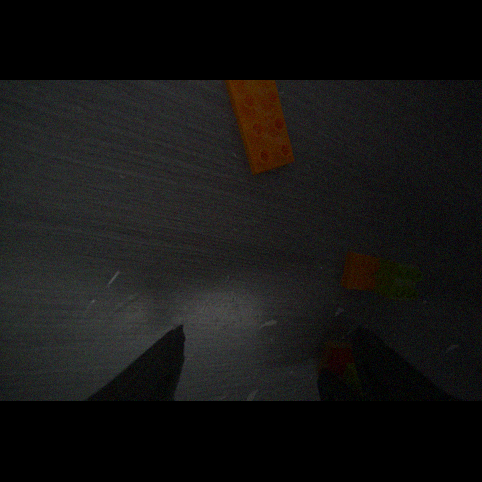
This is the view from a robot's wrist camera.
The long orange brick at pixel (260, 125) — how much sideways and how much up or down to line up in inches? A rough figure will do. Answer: 0 to the left, 4 up
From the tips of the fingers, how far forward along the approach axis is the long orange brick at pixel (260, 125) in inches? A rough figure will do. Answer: 3
